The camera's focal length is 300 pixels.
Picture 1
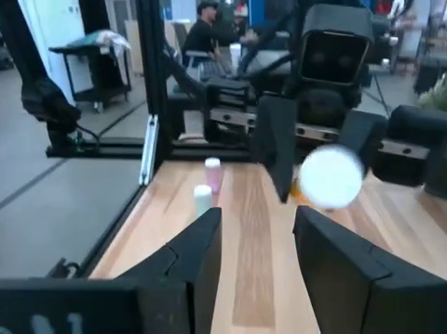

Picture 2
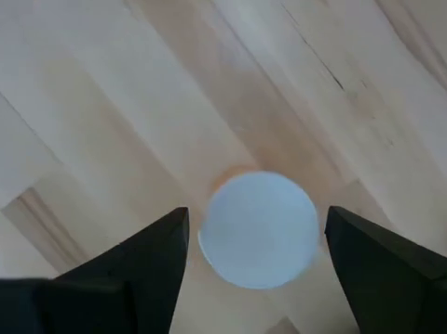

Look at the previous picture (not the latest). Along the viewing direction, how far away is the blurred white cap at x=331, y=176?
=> About 0.13 m.
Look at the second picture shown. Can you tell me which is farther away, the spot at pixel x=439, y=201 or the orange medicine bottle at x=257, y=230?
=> The spot at pixel x=439, y=201.
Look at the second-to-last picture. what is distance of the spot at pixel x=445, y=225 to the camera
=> About 0.46 m.
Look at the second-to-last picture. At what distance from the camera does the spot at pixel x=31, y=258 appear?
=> About 1.61 m.
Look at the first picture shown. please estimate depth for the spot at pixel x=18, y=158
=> About 2.81 m.
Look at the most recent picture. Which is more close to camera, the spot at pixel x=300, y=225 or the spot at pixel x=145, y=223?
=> The spot at pixel x=300, y=225.
